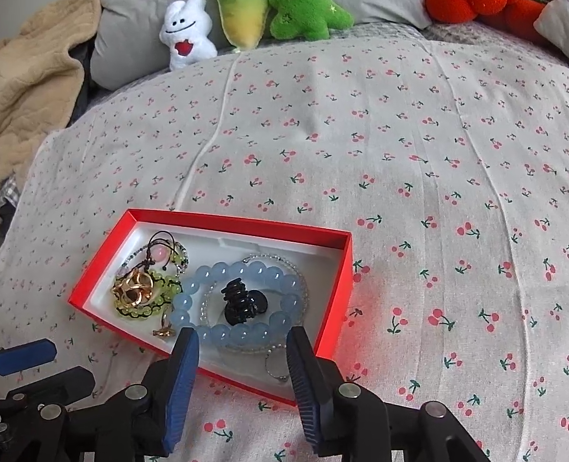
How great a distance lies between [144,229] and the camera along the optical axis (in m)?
0.223

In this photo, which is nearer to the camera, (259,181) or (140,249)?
(140,249)

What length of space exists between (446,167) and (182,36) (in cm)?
58.4

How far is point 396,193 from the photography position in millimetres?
227

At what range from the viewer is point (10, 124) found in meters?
0.672

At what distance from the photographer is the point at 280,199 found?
0.255m

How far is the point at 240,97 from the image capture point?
373mm

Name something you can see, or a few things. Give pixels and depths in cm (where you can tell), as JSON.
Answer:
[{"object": "blue bead bracelet", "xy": [247, 297]}, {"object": "red box", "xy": [336, 304], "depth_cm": 14.1}, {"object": "beige blanket", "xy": [13, 96]}, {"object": "gold clip", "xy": [132, 292], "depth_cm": 17.8}, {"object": "gold ring", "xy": [164, 328]}, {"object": "silver ring", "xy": [277, 366]}]

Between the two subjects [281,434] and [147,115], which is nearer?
[281,434]

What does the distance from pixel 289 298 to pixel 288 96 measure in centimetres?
28.0

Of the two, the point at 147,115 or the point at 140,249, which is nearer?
the point at 140,249

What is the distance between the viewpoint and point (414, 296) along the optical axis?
0.576 ft

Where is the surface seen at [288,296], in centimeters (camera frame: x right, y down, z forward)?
(0.2, 3.5, 15.5)

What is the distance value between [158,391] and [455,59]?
1.578ft

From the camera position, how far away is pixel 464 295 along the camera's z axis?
0.165 metres

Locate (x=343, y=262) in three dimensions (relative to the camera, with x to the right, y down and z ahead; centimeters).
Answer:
(3.0, 1.5, 14.5)

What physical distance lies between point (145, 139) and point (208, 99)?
4.50 inches

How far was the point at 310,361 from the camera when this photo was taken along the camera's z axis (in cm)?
8.9
